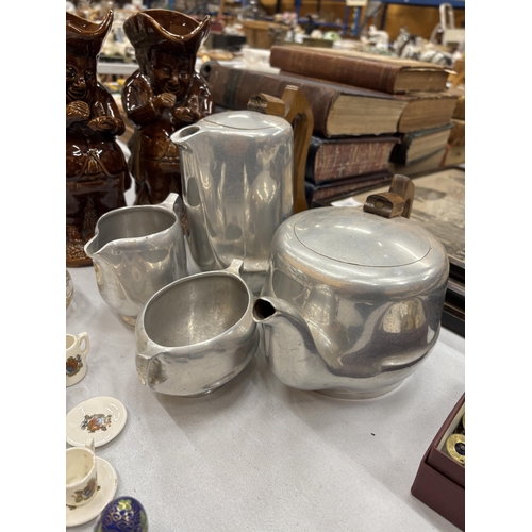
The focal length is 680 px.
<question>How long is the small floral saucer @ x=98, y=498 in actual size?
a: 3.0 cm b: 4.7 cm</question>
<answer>b</answer>
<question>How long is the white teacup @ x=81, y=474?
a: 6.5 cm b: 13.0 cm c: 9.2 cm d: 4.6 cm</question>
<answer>d</answer>
